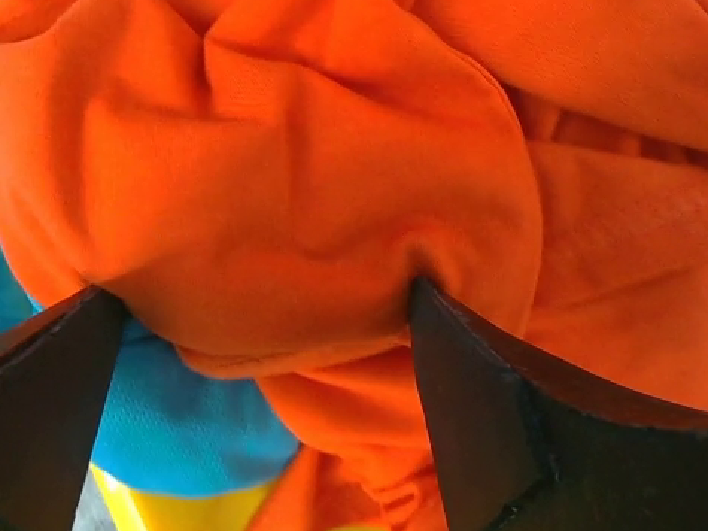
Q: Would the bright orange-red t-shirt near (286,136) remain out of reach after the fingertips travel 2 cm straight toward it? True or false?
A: true
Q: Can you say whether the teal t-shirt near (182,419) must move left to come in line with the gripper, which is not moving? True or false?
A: false
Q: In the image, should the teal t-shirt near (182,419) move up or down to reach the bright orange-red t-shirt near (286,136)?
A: up
